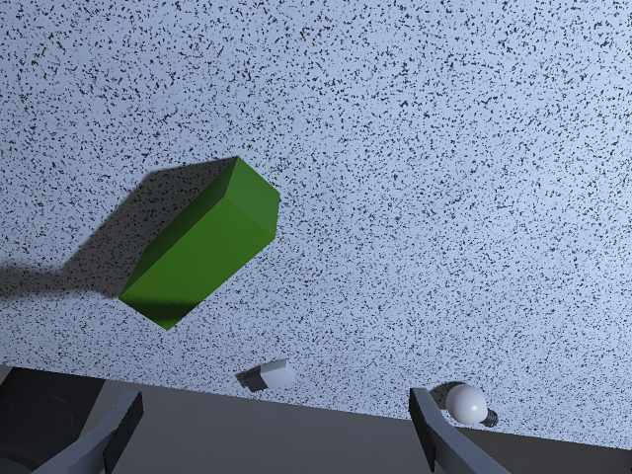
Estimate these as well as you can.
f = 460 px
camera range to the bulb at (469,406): 360 millimeters.
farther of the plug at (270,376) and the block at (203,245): The plug.
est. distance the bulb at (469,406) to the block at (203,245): 247 millimeters.
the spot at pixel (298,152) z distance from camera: 276 millimeters.
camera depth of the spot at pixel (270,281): 326 millimeters.
